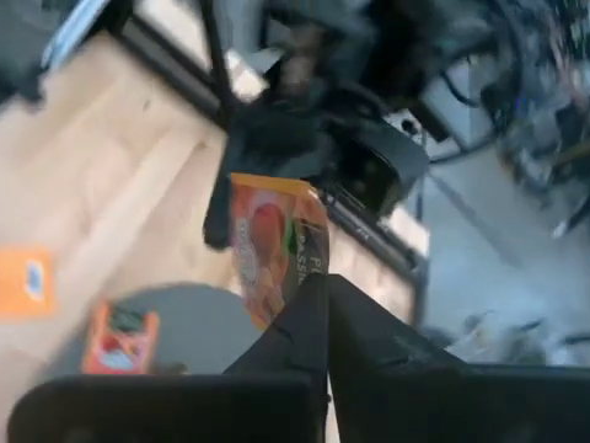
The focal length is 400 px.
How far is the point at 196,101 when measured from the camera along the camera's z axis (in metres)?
0.625

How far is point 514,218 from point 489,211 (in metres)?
0.570

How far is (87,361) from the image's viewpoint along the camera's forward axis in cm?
39.5

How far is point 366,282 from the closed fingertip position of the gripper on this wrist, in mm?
653

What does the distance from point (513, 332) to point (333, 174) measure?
3340mm

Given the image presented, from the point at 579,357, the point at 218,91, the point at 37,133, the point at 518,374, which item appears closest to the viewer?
the point at 518,374

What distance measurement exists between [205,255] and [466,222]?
3145mm

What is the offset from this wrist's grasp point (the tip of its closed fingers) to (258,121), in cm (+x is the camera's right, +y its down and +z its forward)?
(-2.9, -7.7, 11.9)

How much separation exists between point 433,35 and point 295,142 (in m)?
0.121

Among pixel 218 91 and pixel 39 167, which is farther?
pixel 218 91

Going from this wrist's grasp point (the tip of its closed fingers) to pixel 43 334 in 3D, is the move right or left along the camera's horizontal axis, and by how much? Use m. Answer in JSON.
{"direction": "left", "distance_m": 0.256}

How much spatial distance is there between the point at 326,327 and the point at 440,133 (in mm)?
970

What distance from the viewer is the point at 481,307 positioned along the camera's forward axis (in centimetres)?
288.7

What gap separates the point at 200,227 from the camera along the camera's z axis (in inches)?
21.73

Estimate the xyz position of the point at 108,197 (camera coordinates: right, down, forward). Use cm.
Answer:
(-22.8, -2.9, 48.1)

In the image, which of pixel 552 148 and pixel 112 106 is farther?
pixel 552 148

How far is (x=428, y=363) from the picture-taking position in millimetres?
61

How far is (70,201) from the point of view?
1.476 feet

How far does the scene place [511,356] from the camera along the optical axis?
2892 mm

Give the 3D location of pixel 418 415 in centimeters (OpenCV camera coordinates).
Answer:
(1.5, 2.4, 4.8)

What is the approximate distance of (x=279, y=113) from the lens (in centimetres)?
22.7

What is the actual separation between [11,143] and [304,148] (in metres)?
0.384

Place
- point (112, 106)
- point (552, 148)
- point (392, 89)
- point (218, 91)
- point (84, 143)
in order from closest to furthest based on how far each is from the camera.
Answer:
point (392, 89) < point (84, 143) < point (112, 106) < point (218, 91) < point (552, 148)

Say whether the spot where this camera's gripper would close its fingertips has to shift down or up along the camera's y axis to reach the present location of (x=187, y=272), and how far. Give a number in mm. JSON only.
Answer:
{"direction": "down", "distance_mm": 47}

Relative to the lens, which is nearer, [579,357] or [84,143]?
[84,143]

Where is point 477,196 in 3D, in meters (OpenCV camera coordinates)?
(1.665, -0.229, 3.662)

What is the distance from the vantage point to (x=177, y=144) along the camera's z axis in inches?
22.88
